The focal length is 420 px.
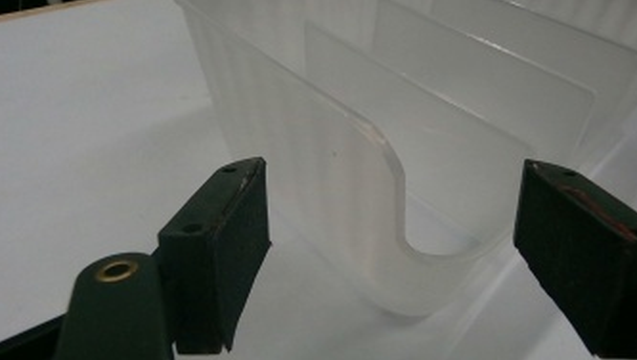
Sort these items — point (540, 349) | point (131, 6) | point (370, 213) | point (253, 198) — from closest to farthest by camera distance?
1. point (253, 198)
2. point (370, 213)
3. point (540, 349)
4. point (131, 6)

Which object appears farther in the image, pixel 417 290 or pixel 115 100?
pixel 115 100

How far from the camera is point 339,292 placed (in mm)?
169

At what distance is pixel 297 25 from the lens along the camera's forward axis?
22.1 cm

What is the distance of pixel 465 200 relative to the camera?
17.9cm

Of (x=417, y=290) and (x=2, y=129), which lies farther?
(x=2, y=129)

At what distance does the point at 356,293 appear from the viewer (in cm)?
16.9

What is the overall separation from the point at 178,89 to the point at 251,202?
20.7cm

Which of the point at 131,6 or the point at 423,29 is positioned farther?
the point at 131,6

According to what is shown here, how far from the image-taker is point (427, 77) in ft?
0.776

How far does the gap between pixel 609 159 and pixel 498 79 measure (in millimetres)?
92

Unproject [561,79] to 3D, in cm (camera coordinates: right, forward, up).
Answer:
(10.8, 17.3, 4.4)

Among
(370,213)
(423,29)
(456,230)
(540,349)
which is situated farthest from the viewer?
(423,29)

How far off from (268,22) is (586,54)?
0.166m

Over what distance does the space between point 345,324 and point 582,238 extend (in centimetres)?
10.4

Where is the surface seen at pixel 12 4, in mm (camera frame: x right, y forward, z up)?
(-1020, 1450, 588)

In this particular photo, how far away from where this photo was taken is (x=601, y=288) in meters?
0.070

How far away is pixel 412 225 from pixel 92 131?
0.597 ft

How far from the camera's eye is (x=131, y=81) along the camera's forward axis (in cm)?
27.6

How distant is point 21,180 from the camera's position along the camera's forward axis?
0.213 m

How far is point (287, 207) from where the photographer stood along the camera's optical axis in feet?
0.609

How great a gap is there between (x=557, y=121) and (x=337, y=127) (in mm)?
129

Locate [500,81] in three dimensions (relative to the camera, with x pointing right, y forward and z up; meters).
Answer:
(0.092, 0.201, 0.050)
